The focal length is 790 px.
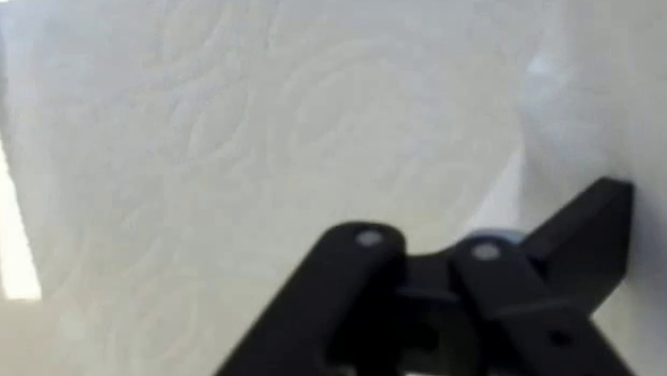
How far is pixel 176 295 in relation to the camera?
0.23m

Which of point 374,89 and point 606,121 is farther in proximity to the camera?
point 374,89

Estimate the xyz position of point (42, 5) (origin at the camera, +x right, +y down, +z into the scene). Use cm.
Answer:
(-7.1, -4.5, 20.9)

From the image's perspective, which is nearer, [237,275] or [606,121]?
[606,121]

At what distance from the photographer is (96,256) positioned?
227 millimetres

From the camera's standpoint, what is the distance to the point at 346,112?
202 millimetres

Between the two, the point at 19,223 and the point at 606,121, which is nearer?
the point at 606,121

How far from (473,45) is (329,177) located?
0.165 feet

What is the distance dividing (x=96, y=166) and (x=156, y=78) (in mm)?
29

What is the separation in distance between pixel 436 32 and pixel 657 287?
0.271 feet

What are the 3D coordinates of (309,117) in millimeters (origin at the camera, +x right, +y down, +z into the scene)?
(-6, -18, 204)

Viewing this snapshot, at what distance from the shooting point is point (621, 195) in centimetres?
14.6

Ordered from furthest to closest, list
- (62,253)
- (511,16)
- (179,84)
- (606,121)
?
(62,253) → (179,84) → (511,16) → (606,121)

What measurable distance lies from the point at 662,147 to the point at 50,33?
151mm

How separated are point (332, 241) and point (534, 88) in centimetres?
7.7

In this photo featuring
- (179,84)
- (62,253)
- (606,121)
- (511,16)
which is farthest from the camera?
(62,253)

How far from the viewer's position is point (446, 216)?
0.20 meters

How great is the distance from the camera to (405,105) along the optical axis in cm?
19.8

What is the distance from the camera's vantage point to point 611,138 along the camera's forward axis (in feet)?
0.52

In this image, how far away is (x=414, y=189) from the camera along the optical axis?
201 mm

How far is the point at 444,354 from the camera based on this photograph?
12.7cm

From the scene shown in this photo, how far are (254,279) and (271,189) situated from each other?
26mm

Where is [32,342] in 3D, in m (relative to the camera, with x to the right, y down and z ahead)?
(-0.080, 0.041, 0.239)
